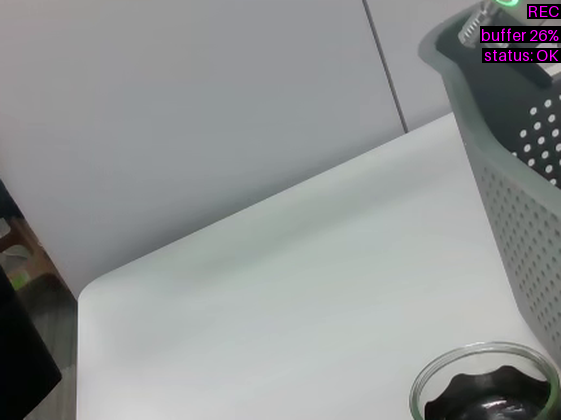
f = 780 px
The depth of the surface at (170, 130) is 30.1 inches.
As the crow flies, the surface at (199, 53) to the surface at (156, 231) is 7.4 inches.
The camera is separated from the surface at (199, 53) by 29.2 inches.
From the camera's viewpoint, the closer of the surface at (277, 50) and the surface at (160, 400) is the surface at (160, 400).
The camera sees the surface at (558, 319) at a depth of 16.0 inches.
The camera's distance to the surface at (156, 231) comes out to 31.8 inches.
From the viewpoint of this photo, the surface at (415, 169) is 28.7 inches away.
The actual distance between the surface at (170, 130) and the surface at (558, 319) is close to 18.0 inches.
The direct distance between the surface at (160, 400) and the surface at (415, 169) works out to 12.6 inches.
